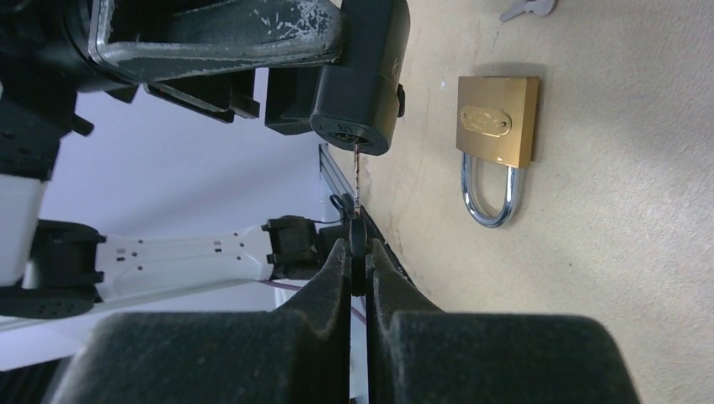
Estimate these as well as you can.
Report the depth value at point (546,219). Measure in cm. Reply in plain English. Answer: 21.2 cm or so.
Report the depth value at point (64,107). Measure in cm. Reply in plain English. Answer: 21.4 cm or so.
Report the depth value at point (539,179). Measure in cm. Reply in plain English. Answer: 21.2 cm or so.
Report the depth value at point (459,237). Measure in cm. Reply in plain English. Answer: 30.9 cm or so.
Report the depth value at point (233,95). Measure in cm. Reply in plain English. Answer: 18.7 cm or so.
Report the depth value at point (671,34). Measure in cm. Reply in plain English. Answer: 13.8 cm or so.
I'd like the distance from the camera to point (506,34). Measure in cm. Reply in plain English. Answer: About 21.9 cm.
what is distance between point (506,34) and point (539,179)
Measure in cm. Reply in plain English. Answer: roughly 9.0 cm
